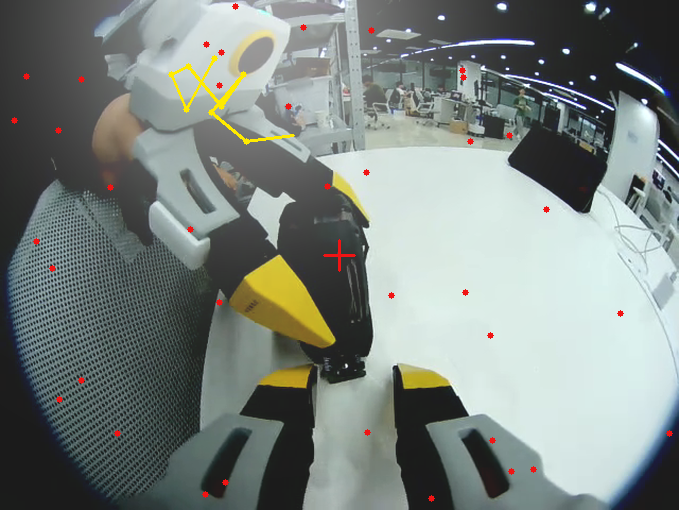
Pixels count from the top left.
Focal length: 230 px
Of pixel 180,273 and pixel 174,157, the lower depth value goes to pixel 174,157.
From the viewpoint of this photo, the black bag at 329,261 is ten centimetres away.
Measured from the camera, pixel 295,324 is nine centimetres away.
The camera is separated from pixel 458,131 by three hundred fifty-seven centimetres.
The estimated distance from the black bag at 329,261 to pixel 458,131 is four hundred eighty-seven centimetres.
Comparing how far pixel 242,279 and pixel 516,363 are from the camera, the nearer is pixel 242,279.
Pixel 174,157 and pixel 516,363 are twenty-three centimetres apart.
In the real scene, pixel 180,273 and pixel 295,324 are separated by sixteen centimetres, point to point.
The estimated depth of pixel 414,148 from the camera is forty-five centimetres.
